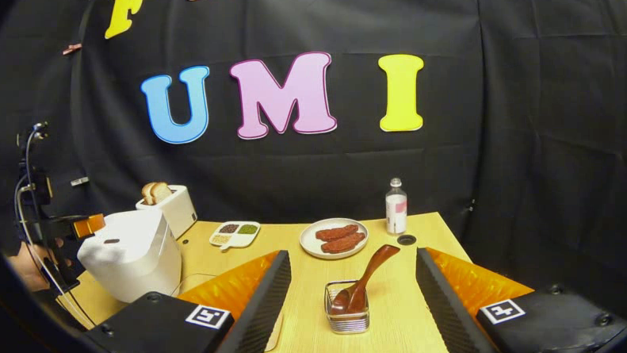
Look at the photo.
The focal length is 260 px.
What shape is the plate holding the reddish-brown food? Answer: Round
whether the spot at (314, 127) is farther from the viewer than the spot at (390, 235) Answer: yes
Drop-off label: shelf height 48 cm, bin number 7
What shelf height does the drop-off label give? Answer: 48 cm
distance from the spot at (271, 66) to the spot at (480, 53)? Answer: 80.2 cm
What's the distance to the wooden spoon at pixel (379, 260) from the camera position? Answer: 39.6 cm
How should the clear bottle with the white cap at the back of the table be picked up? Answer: Upright, with a gentle grip
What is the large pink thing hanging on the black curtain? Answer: It is a letter M.
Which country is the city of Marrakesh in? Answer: Marrakesh is in Morocco.
